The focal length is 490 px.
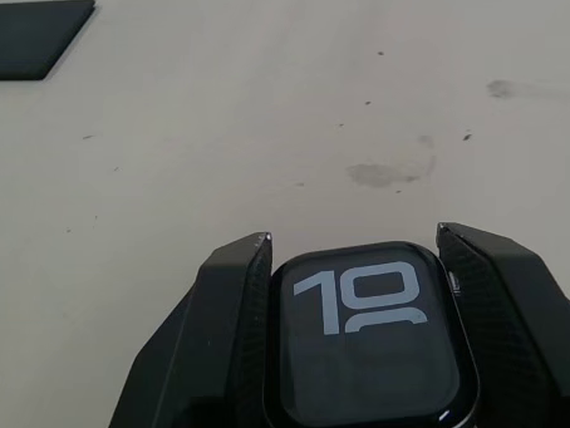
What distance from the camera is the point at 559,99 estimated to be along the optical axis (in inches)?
5.51

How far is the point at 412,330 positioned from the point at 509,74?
0.105 metres

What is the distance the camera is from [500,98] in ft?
0.471

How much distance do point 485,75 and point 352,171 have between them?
0.059 meters

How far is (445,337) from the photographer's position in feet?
0.266

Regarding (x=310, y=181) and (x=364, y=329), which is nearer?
(x=364, y=329)

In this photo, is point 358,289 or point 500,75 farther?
point 500,75

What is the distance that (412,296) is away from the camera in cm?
8.8

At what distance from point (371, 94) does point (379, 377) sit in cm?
9.7

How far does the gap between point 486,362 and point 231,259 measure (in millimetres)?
45

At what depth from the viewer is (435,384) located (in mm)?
76

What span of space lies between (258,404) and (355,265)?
33 millimetres

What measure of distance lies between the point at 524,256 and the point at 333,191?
2.27 inches

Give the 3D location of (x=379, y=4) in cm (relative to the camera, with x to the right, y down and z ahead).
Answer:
(3.7, -8.1, 18.6)

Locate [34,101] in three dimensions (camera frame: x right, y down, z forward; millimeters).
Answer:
(-86, -39, 169)

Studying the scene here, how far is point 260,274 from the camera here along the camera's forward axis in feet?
0.301

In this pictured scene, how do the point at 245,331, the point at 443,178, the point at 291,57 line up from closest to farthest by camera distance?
the point at 245,331
the point at 443,178
the point at 291,57

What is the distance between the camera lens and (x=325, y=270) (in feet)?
0.318

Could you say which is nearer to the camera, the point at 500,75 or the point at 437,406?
the point at 437,406

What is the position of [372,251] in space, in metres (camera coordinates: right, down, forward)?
(0.017, 0.007, 0.098)

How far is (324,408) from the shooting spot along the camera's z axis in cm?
7.8

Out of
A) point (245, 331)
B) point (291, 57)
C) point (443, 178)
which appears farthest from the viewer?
point (291, 57)

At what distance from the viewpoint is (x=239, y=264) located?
3.32 inches
